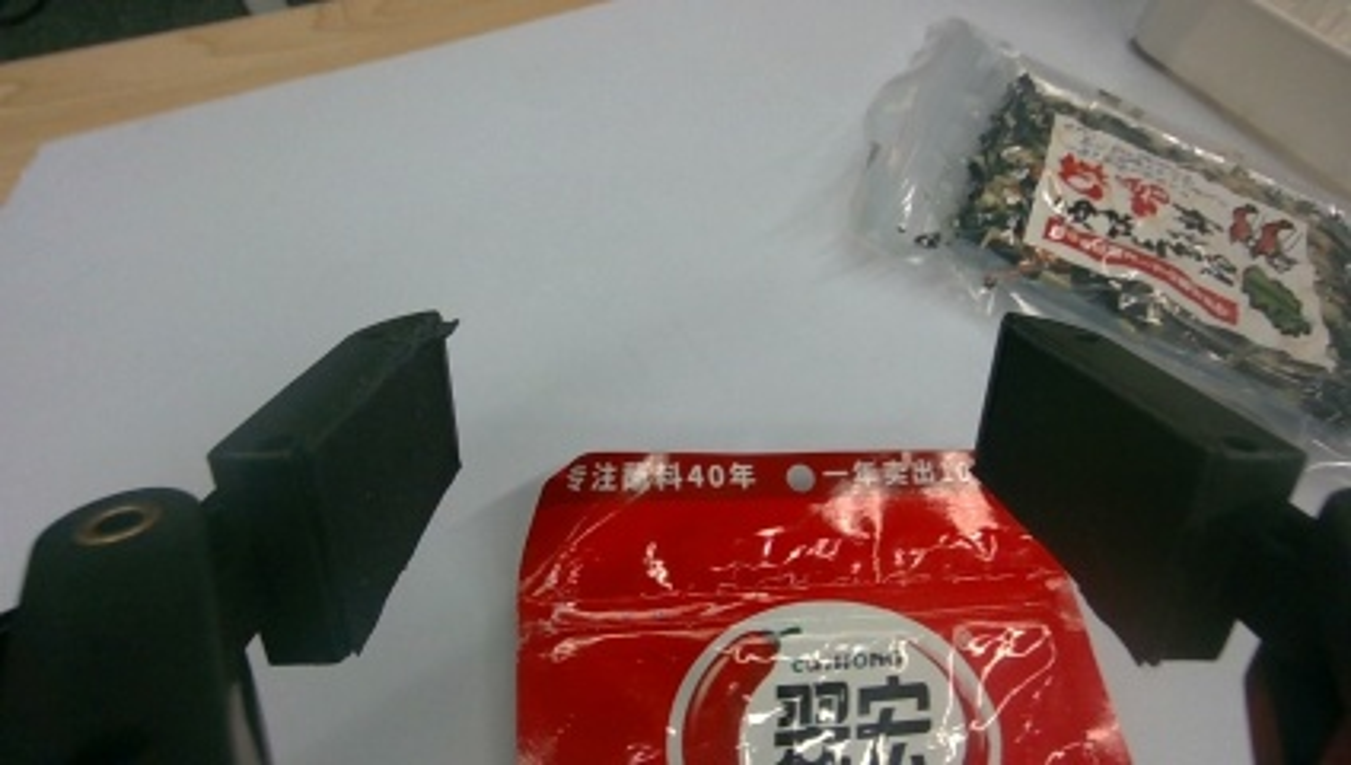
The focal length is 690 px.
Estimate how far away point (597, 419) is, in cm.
21.0
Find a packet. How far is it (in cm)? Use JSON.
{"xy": [1094, 224], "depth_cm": 27.7}
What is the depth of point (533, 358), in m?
0.218
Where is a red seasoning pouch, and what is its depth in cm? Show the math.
Position in the image: (794, 610)
Edges: (520, 608), (1075, 608)
Apparent size = 1075 - 520 = 555 px
Real size ≈ 15.5 cm
Depth = focal length · real size / apparent size = 690 · 15.5 / 555 = 19.3 cm
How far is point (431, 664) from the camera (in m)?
0.167
